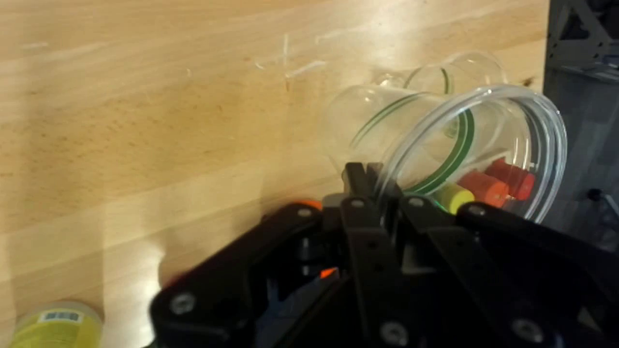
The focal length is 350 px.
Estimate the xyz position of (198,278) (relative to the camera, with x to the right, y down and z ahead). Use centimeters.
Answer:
(-2.8, 2.6, 8.9)

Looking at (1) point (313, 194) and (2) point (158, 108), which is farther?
(1) point (313, 194)

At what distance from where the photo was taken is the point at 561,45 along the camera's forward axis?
1398 millimetres

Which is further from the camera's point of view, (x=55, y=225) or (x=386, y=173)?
(x=55, y=225)

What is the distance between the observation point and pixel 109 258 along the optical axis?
34.3cm

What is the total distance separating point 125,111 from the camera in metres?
0.315

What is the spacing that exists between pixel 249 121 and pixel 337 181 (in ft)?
0.393

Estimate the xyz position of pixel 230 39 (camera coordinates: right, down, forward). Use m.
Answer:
(-0.073, -0.125, 0.328)

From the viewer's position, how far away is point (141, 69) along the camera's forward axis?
310 millimetres

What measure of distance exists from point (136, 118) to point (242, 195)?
0.401ft

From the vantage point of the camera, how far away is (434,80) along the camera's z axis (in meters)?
0.406

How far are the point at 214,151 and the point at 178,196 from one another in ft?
0.187

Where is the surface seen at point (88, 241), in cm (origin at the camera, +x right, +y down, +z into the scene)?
(-20.8, 6.3, 33.3)

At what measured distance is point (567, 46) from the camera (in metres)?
1.381

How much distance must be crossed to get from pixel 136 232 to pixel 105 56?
16.3cm

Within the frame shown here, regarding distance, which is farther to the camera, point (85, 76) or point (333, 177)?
point (333, 177)

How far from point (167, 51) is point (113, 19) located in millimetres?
46

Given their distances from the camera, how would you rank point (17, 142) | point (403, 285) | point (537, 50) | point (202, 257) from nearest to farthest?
point (403, 285) → point (17, 142) → point (202, 257) → point (537, 50)

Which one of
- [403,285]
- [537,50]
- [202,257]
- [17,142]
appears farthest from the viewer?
[537,50]

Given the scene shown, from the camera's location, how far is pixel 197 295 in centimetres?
8.4

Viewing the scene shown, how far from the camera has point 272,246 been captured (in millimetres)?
101

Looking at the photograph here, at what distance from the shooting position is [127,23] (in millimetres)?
299

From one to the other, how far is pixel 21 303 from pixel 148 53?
259 millimetres
